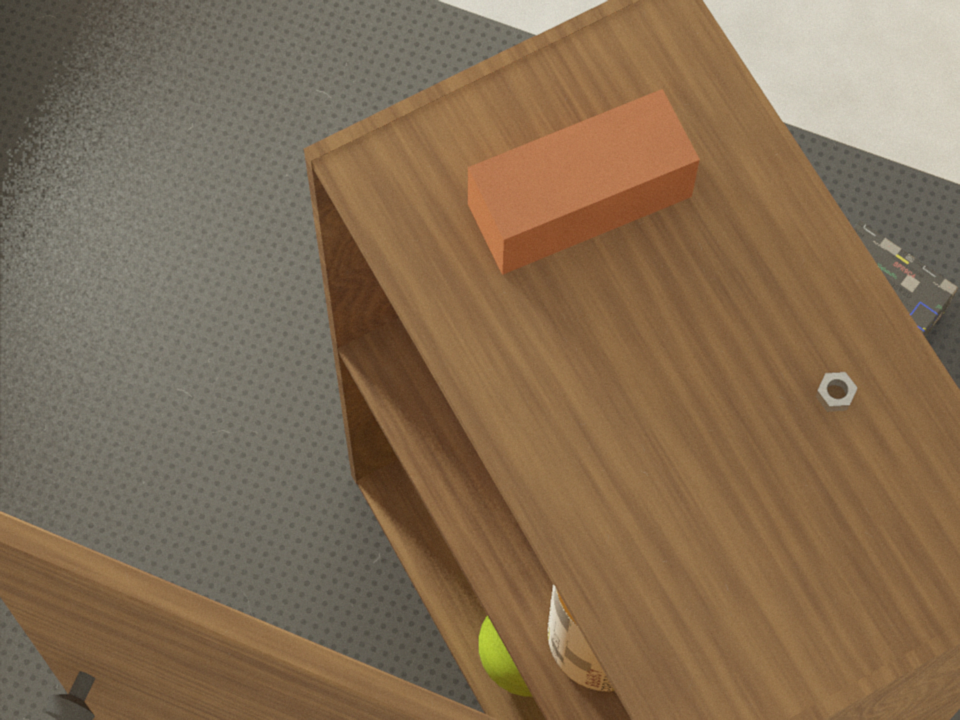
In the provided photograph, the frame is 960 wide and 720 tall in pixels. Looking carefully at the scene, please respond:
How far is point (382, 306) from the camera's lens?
1.384 m

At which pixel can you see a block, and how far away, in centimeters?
(582, 181), 111.8 centimeters

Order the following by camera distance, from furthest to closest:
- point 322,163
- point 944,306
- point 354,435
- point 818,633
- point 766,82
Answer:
1. point 766,82
2. point 944,306
3. point 354,435
4. point 322,163
5. point 818,633

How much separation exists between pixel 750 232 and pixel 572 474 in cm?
15.0

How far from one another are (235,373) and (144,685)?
16.56 inches

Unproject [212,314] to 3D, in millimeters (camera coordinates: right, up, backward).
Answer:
(-189, 32, -1695)

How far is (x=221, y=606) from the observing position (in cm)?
108.8

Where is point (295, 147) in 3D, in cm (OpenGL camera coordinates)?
(-13.4, 15.4, -174.1)

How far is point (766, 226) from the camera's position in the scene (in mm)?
1156

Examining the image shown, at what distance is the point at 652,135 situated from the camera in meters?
1.126

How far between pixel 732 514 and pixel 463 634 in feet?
1.738

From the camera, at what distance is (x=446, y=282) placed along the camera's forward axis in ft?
3.756

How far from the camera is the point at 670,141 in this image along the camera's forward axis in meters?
1.125

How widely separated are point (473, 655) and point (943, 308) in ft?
1.333

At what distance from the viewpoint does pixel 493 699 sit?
5.221ft

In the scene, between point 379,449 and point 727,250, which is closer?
point 727,250

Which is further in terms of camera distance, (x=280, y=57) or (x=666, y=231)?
(x=280, y=57)

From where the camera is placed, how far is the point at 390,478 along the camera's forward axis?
164.5cm
